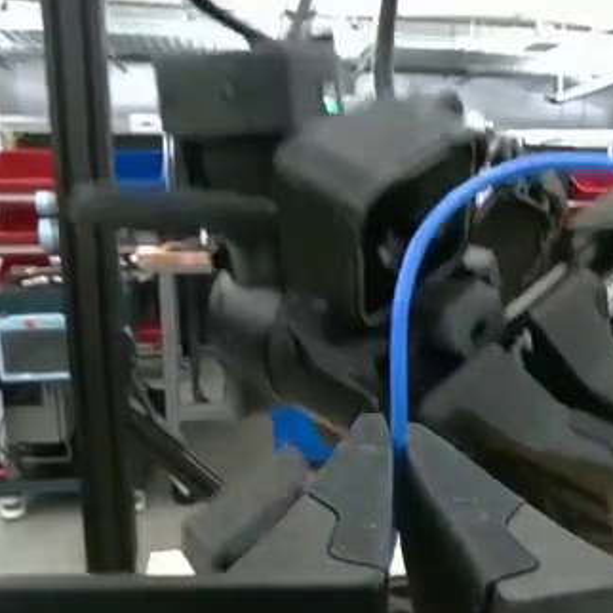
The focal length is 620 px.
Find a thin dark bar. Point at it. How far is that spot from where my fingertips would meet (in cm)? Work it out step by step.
Where the fingertips would meet: at (395, 445), depth: about 10.9 cm
Thin dark bar: at (77, 128), depth: about 43.6 cm
Forward = object depth - fingertip depth = 43.6 - 10.9 = 32.7 cm
Right of the fingertips: about -19.5 cm
Down from the fingertips: about -16.9 cm
Total distance = sqrt(forward^2 + right^2 + down^2) = sqrt(32.7^2 + (-19.5)^2 + (-16.9)^2) = 41.7 cm
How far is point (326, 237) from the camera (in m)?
0.153
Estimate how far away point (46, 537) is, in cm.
213.7
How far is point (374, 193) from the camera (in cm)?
14.2
